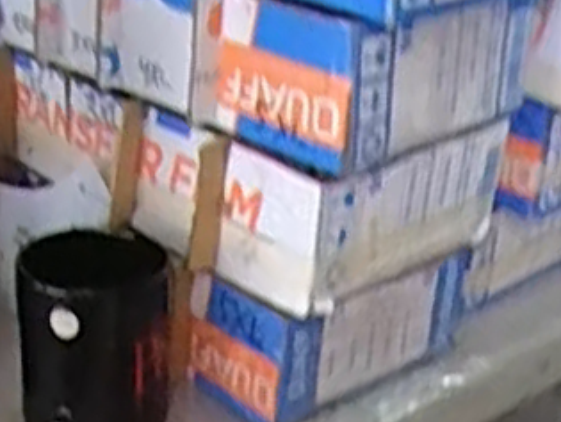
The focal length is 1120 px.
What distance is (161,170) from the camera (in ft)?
2.130

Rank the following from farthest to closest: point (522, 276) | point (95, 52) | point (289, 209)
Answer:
1. point (522, 276)
2. point (95, 52)
3. point (289, 209)

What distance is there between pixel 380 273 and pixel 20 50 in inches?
10.59

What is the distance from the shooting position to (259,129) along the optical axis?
1.903 ft

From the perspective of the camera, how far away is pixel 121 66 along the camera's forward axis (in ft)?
2.124

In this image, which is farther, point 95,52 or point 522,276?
point 522,276

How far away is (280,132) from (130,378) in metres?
0.154

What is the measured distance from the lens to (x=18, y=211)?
737 mm

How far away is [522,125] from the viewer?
0.697 m

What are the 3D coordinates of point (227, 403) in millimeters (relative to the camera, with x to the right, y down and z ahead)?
(-31, 114, 657)

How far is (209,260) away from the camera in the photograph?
627mm

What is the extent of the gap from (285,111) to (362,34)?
2.31 inches

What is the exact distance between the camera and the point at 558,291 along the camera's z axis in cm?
82.4

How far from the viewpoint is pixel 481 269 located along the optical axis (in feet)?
2.542

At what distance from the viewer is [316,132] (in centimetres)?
55.8

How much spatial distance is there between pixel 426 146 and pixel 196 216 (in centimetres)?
12.9

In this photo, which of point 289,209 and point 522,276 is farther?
point 522,276

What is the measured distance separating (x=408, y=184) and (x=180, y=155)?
129 millimetres

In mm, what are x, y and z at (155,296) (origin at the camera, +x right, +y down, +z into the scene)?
(-67, 46, 597)

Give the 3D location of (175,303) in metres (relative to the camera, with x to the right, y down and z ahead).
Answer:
(-0.061, 0.054, 0.647)

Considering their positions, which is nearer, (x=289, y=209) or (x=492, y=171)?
(x=289, y=209)

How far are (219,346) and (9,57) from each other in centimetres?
24.1

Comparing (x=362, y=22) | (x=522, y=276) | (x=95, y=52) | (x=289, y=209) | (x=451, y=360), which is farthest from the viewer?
(x=522, y=276)
